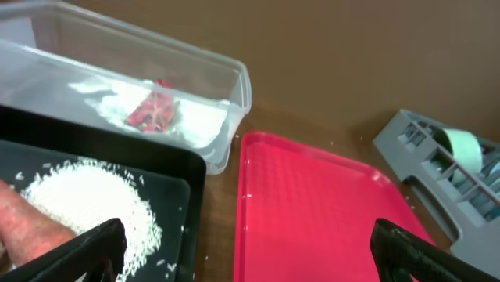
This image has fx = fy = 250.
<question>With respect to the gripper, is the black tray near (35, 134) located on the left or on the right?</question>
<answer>Pretty sure it's left.</answer>
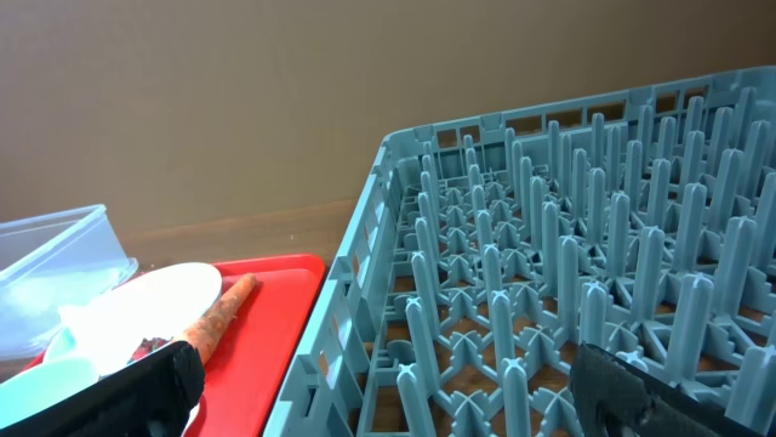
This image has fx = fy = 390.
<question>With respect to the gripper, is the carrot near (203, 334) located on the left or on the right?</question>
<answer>Pretty sure it's left.</answer>
